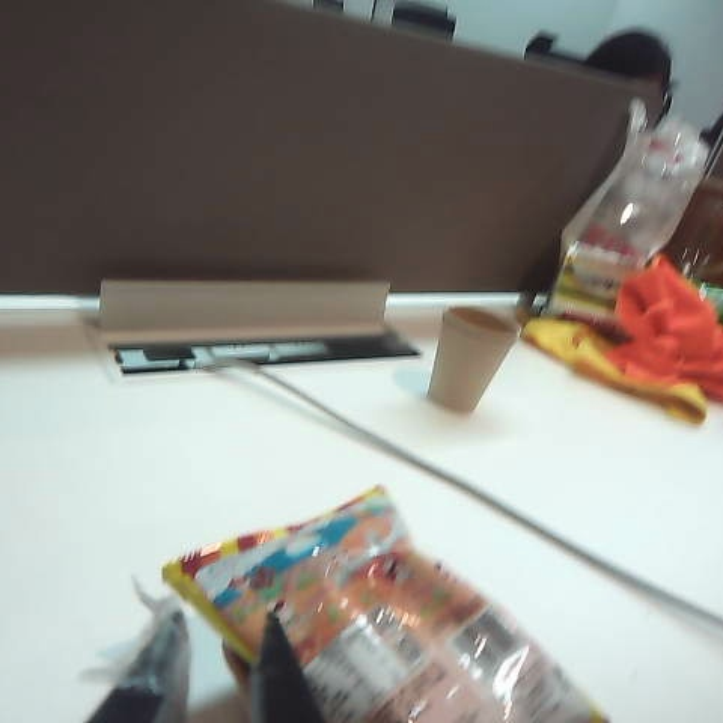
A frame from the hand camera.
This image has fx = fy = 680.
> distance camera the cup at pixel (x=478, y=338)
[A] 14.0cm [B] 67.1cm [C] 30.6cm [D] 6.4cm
[B]
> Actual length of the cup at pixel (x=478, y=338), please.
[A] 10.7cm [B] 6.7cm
[A]
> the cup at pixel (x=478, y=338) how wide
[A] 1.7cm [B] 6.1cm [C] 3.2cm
[B]
